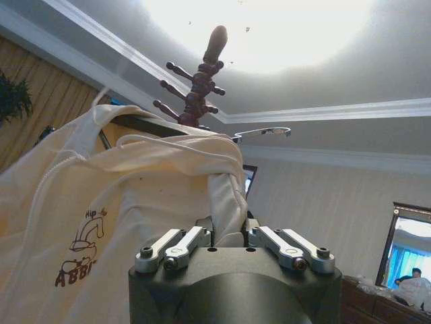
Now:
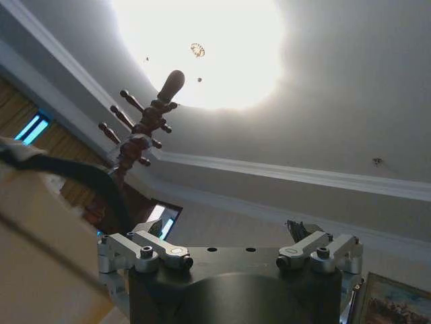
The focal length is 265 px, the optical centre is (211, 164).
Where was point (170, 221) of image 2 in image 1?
[247, 181]
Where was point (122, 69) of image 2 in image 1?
[171, 41]
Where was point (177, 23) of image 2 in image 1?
out of view
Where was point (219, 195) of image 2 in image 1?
[293, 148]
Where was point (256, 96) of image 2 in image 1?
[317, 30]
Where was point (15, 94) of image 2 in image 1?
[90, 90]
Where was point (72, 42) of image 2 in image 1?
[121, 28]
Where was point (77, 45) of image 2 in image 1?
[126, 29]
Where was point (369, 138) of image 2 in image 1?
out of view
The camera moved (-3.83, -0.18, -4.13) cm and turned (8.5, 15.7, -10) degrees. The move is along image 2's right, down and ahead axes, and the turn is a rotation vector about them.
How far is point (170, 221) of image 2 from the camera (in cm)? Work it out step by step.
Match in image 1: (247, 181)
Lens distortion: small
Without the rotation = (247, 181) rotated by (-8.5, -15.7, 10) degrees = (167, 221)
Parallax in x = 167 - 170 = -3 px, too small to triangulate
Depth: about 497.8 cm
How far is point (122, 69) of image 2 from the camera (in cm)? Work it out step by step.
Match in image 1: (171, 41)
Lens distortion: small
Without the rotation = (171, 41) rotated by (-8.5, -15.7, 10) degrees = (116, 68)
Parallax in x = 116 - 122 = -6 px, too small to triangulate
Depth: about 293.3 cm
